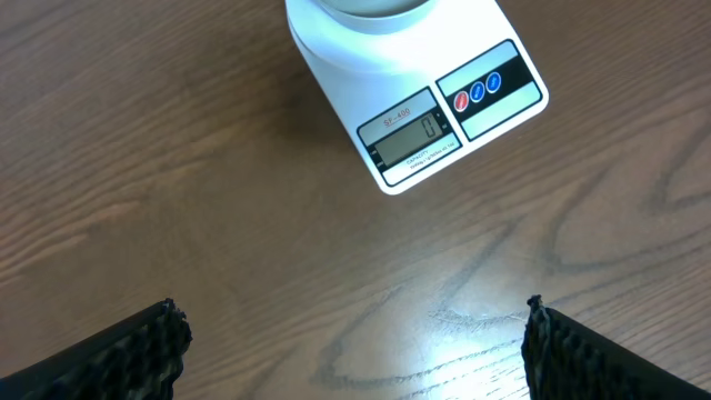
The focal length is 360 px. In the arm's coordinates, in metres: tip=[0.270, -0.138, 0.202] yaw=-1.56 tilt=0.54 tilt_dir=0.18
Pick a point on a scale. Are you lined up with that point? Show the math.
Scale: pixel (420, 65)
Where the gripper would land: (381, 259)
Offset right in the image ≈ 0.031 m
Offset up in the image ≈ 0.153 m
Image right, in the arm's axes = (cos(yaw), sin(yaw)) = (cos(-1.56), sin(-1.56)) = (0.011, -1.000)
Image up, in the arm's axes = (-sin(yaw), cos(yaw)) = (1.000, 0.011)
Move = offset right · image right + offset up · image up = 0.031 · (0.011, -1.000) + 0.153 · (1.000, 0.011) = (0.153, -0.029) m
Target = tip + move = (0.270, -0.138) + (0.153, -0.029) = (0.423, -0.167) m
Length of the move = √(0.153² + (-0.029)²) = 0.156 m
Lined up (within 0.02 m)? 0.156 ≥ 0.02, so no
